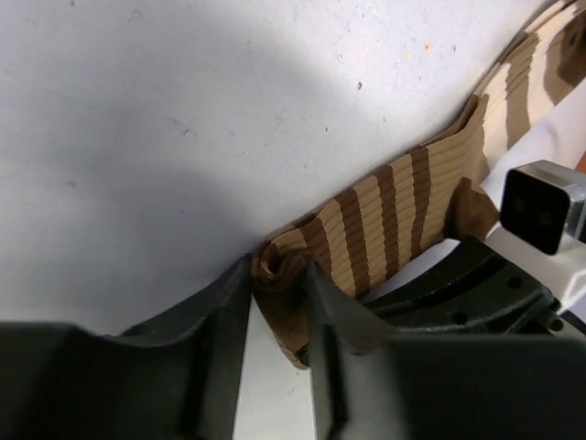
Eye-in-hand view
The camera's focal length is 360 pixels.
> Work out how far point (x=179, y=255) is from point (x=103, y=302). (Unit: cm)
2.9
> Which is further into the scene, point (x=103, y=302) or point (x=150, y=378)?
point (x=103, y=302)
> How far is point (x=483, y=73) from me, looking through this camera in cm?
19.8
> camera to point (x=419, y=18) distance pls
(Unit: cm)
15.1
> Work out how far point (x=179, y=255) is from the camera's viewpoint. (Unit: cm)
13.1
> Can you tell how far point (x=338, y=16) is from the camera in cm?
12.7
> Please give distance of point (x=338, y=16) from point (x=150, y=378). (Unit: cm)
12.8
> Checking: how far is point (x=395, y=190) from my camera right now in cm?
18.3
